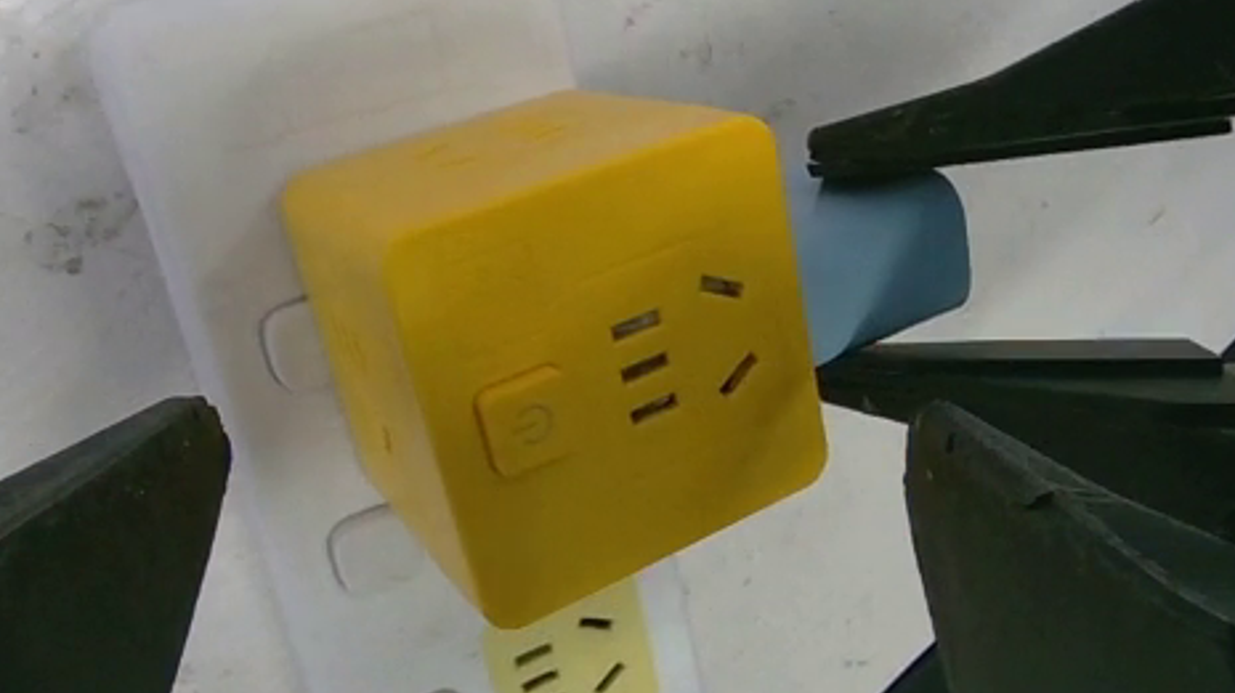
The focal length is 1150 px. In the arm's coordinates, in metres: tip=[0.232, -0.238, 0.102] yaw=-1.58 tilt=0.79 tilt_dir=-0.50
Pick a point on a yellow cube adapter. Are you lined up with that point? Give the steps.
Yellow cube adapter: at (556, 346)
Where the gripper would land, going straight down: (548, 412)
Offset right in the picture ≈ 0.002 m
Offset up in the picture ≈ 0.009 m
Picture right, in the arm's axes = (cos(yaw), sin(yaw)) = (cos(-1.58), sin(-1.58)) = (-0.009, -1.000)
Picture up, in the arm's axes = (-sin(yaw), cos(yaw)) = (1.000, -0.009)
Move = offset right × picture right + offset up × picture up = 0.002 × (-0.009, -1.000) + 0.009 × (1.000, -0.009) = (0.009, -0.002) m
Target = tip + move = (0.232, -0.238) + (0.009, -0.002) = (0.241, -0.240) m
Length of the move = √(0.009² + (-0.002)²) = 0.009 m
Lined up (within 0.02 m)? 0.009 < 0.02, so yes
